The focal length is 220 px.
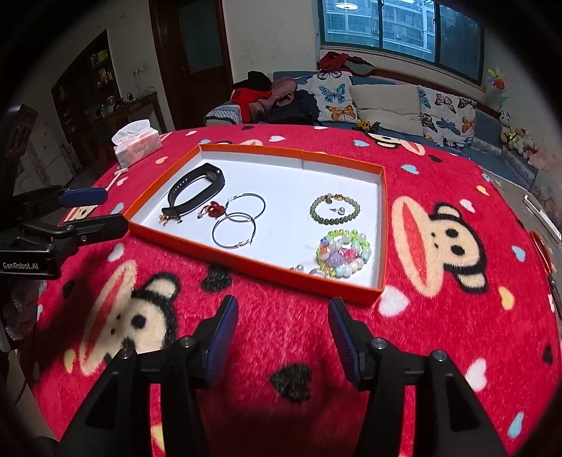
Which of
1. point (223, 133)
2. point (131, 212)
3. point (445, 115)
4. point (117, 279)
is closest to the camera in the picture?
point (117, 279)

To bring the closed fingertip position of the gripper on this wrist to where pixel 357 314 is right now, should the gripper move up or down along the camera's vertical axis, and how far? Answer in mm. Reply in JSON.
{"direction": "down", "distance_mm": 23}

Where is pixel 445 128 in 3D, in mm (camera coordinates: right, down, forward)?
(1278, -895, 1139)

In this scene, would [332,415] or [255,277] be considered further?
[255,277]

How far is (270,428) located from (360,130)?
1.501 m

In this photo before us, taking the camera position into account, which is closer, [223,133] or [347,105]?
[223,133]

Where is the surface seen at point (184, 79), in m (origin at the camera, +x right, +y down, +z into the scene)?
(-1.116, -1.889, 1.774)

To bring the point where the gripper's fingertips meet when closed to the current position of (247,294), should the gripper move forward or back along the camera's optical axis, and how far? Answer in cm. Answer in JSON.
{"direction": "forward", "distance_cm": 5.4}

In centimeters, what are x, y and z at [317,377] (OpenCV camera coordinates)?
(2.6, 9.7, 13.3)

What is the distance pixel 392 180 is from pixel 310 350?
0.846ft

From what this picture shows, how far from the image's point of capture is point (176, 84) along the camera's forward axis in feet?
5.716

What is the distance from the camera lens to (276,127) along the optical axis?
43.5 cm

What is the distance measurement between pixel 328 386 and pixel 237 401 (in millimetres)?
66

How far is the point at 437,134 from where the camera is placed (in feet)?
3.855

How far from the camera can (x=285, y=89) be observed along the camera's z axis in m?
1.262

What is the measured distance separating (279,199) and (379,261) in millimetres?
138

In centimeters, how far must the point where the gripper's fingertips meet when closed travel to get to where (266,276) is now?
5.5

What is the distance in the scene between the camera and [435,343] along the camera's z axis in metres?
0.133

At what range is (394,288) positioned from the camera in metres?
0.176

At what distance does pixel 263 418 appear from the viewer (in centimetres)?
11.3

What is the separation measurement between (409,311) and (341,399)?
0.312 feet

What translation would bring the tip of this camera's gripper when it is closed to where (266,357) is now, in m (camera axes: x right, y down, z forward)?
(-0.012, 0.049, 0.016)

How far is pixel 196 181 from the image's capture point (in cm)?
29.9

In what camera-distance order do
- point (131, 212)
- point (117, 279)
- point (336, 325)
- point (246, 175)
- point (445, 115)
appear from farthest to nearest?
1. point (445, 115)
2. point (246, 175)
3. point (131, 212)
4. point (117, 279)
5. point (336, 325)

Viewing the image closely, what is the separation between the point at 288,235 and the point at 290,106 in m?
1.382

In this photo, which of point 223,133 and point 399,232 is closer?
point 399,232

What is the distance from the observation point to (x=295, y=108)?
1.237 meters
